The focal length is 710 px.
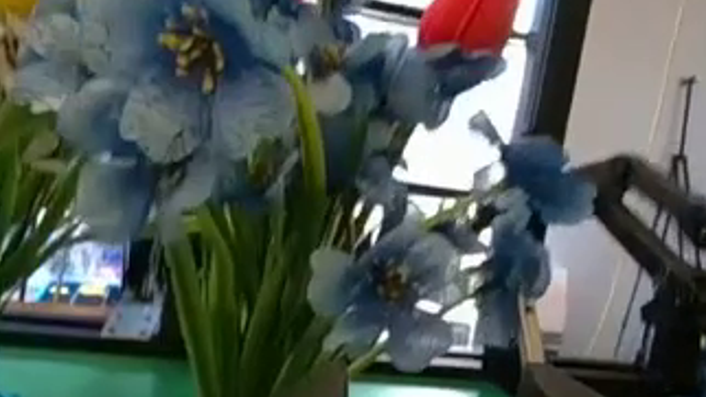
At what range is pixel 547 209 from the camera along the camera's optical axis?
0.564 feet

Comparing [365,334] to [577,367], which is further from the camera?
[577,367]

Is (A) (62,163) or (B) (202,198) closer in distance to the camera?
(B) (202,198)

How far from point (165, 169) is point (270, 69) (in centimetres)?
2.6

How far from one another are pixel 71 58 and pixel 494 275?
116mm

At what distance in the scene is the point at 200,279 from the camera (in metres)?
0.21

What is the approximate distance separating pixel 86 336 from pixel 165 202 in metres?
0.68

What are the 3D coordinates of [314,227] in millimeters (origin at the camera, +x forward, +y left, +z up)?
(184, 10, -8)

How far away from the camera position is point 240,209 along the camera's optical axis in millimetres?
185

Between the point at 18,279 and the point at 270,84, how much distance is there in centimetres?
25.2

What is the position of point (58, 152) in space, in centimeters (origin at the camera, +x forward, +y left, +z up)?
(29.7, 12.1, 1.8)

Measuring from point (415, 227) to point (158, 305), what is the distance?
0.72 m

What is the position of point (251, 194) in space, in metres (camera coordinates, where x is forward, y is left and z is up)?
(0.179, 0.025, 0.001)

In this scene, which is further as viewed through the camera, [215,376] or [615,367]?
[615,367]

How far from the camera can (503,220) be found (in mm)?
193

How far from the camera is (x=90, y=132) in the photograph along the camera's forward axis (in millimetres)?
124

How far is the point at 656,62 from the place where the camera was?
3.25 meters

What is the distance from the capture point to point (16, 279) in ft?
1.05

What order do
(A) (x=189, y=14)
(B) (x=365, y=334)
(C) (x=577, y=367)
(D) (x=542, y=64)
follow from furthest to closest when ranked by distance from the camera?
(C) (x=577, y=367), (D) (x=542, y=64), (B) (x=365, y=334), (A) (x=189, y=14)

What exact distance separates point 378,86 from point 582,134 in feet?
10.95

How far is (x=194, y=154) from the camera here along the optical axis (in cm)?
12.0

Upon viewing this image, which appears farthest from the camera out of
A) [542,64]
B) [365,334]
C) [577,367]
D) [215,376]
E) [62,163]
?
[577,367]

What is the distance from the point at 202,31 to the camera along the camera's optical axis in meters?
0.12
